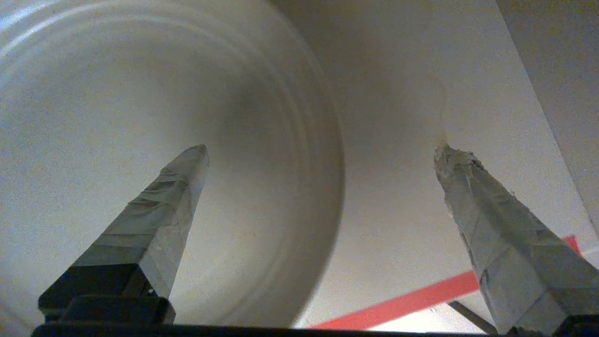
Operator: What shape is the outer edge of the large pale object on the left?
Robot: Curved, like part of a circle
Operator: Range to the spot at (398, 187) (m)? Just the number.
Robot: 0.153
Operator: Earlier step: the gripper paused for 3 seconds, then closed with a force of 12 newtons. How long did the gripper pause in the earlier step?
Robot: The gripper paused for 3 seconds.
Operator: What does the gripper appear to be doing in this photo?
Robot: Reaching for the rim of a dish
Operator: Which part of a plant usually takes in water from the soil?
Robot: The roots
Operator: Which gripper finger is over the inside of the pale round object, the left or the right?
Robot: The left finger
